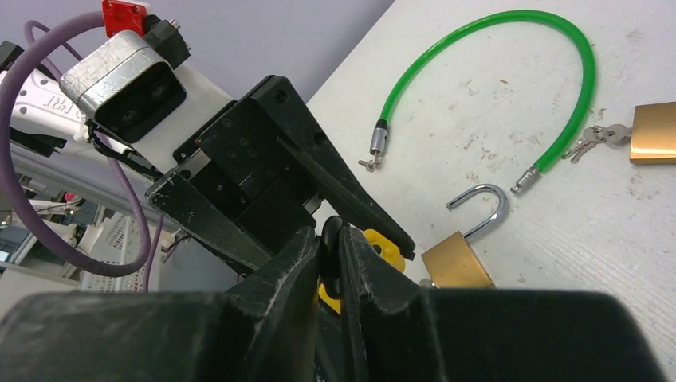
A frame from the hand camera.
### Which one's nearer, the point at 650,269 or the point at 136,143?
The point at 136,143

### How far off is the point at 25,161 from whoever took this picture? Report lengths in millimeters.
674 mm

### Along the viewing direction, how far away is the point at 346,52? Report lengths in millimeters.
792 mm

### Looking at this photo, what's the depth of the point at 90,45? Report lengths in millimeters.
609 mm

